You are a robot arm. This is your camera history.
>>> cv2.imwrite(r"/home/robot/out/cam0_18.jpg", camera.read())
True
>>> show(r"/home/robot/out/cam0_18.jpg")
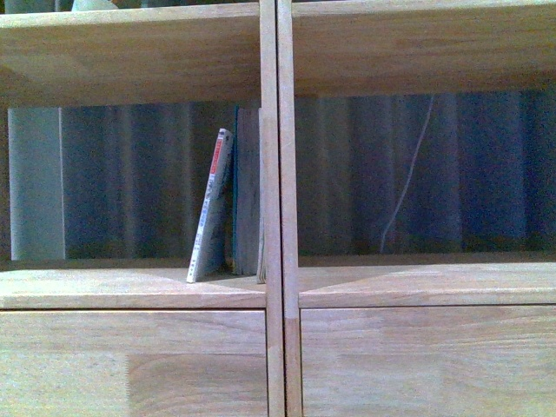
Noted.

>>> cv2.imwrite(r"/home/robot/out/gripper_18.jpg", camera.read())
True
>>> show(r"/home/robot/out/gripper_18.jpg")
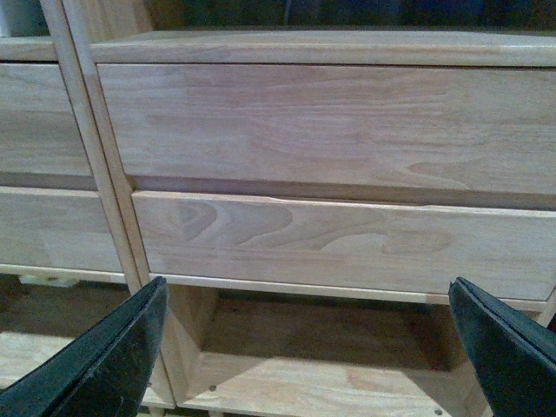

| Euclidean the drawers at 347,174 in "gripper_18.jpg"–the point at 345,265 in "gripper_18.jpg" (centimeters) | 13.6 |
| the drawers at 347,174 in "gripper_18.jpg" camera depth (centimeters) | 39.8 |
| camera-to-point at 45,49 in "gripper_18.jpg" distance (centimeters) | 35.6 |
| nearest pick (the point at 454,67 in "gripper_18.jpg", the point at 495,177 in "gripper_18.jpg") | point at 454,67 in "gripper_18.jpg" |
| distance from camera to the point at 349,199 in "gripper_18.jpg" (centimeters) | 42.7 |
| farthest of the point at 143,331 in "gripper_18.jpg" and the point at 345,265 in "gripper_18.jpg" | point at 345,265 in "gripper_18.jpg" |
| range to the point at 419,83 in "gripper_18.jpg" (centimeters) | 33.6 |
